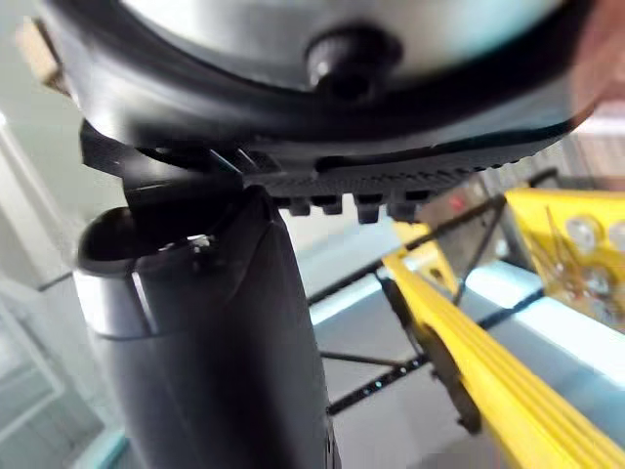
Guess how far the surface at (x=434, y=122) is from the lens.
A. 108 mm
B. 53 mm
B
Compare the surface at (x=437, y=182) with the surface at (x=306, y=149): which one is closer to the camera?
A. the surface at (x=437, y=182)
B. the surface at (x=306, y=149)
B
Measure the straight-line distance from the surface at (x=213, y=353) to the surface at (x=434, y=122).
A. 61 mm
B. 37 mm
A
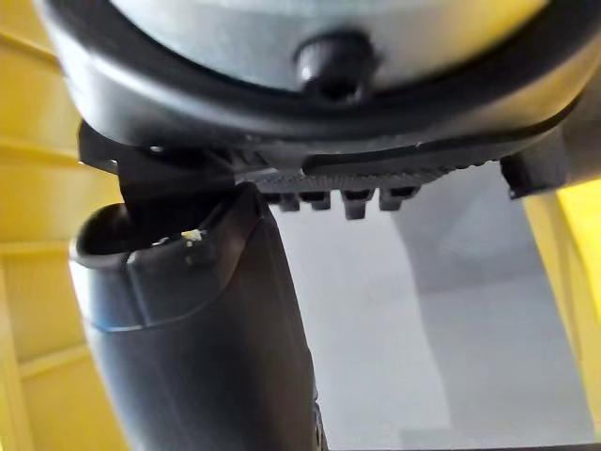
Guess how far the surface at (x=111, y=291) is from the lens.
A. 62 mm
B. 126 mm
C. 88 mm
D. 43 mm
A
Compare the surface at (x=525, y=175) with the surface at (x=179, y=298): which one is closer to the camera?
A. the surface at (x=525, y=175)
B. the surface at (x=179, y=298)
B
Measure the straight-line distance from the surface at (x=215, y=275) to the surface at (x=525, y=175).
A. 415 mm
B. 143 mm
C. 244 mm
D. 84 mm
B
